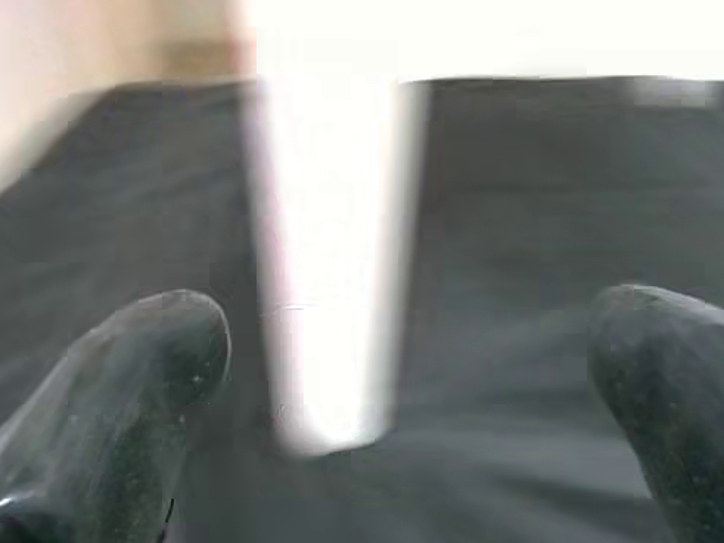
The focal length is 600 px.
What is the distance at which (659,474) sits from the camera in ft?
0.26

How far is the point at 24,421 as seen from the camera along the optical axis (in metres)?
0.06

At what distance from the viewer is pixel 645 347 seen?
8.2 centimetres

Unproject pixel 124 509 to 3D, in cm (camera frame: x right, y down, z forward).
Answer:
(-2.6, 2.6, 6.5)

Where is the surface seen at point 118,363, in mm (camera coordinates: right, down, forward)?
(-29, 11, 70)

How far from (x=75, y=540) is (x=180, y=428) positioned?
2.3 cm

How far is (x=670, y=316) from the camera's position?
0.08 m

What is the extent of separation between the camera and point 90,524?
0.195 ft

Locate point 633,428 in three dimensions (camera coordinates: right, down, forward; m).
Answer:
(0.039, 0.022, 0.085)

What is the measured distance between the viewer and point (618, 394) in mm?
89

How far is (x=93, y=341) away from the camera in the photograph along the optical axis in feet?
0.24

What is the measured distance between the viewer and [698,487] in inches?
2.75

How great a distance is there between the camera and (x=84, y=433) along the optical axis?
0.06m
